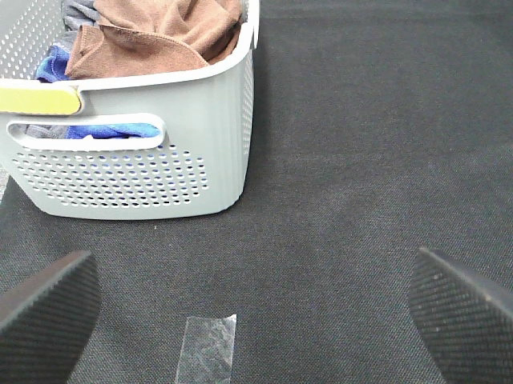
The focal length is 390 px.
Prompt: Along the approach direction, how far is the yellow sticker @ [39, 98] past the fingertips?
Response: 6.9 in

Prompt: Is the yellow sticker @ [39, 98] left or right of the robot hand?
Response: Left

